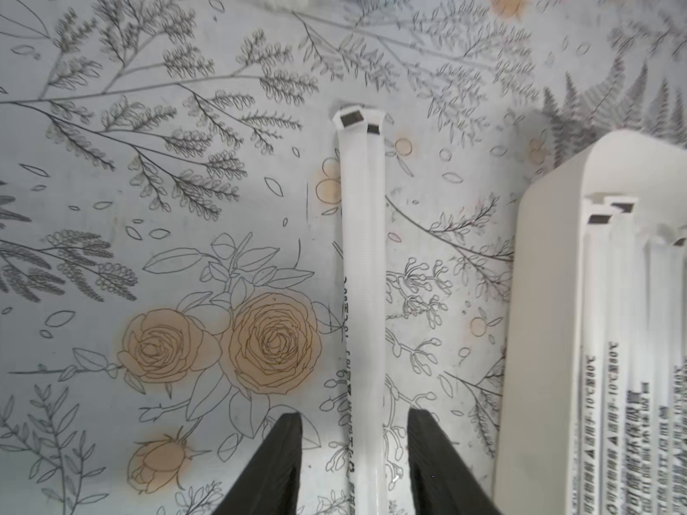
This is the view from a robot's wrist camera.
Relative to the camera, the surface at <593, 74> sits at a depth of 16.9 cm.
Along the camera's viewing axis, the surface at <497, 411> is 14.0 cm out.
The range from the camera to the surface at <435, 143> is 14.3 cm.
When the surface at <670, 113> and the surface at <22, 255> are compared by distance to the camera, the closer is the surface at <22, 255>.
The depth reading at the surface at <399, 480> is 12.5 cm.
